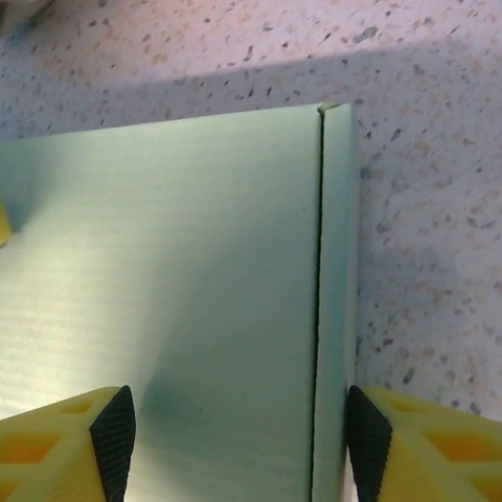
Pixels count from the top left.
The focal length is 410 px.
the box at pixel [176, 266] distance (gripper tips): 1.4 inches
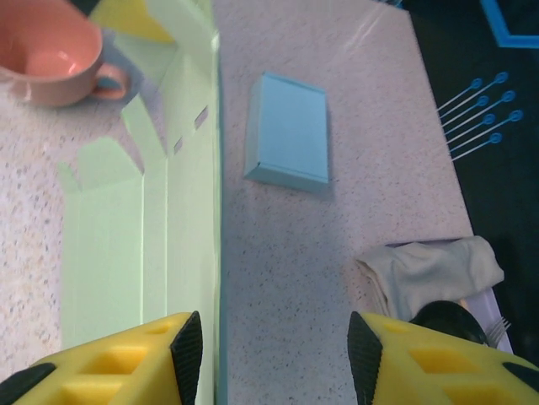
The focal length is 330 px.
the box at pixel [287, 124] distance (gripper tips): 15.1 inches
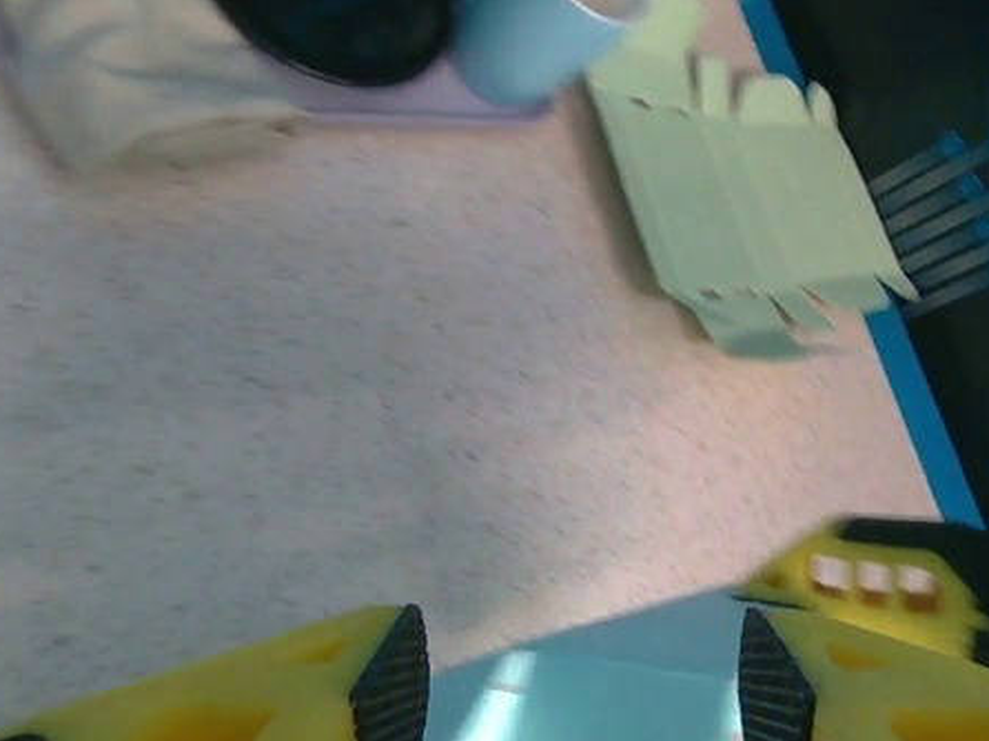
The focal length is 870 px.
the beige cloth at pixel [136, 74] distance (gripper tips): 13.7 inches
